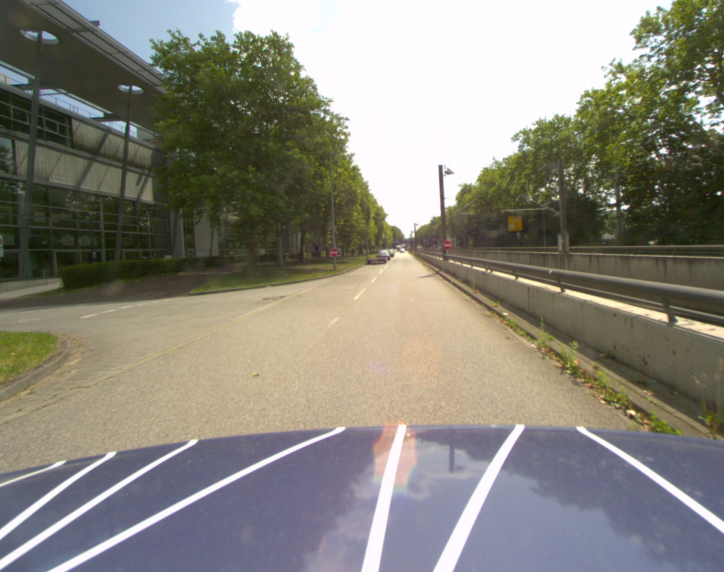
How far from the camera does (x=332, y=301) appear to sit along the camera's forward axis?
462 inches

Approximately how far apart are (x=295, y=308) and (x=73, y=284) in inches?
773

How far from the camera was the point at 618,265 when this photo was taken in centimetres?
1534

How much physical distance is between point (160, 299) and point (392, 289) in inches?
436

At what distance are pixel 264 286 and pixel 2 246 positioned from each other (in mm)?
12552

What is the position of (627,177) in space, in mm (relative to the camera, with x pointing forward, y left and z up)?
(27409, -23617, 9471)

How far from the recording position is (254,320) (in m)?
9.46

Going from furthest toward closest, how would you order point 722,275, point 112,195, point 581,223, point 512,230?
point 512,230 > point 112,195 > point 581,223 > point 722,275

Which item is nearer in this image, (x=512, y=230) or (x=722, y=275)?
(x=722, y=275)

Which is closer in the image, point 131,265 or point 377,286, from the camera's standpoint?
point 377,286

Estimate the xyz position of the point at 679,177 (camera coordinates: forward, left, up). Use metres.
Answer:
(22.52, -23.68, 7.96)

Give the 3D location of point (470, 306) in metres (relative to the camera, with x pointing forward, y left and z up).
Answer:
(9.50, -3.09, -0.57)

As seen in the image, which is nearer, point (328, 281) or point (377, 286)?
point (377, 286)

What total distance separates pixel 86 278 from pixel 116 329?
1745 centimetres

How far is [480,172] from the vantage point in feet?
240

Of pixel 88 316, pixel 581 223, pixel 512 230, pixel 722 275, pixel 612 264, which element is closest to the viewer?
pixel 722 275

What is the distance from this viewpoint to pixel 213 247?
164 feet

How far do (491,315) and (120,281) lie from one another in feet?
88.0

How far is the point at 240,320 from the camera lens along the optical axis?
961cm

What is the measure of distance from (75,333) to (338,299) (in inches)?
276

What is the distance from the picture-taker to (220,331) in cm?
838

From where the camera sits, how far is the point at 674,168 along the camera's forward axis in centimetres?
2560

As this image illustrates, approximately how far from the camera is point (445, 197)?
70.7 ft
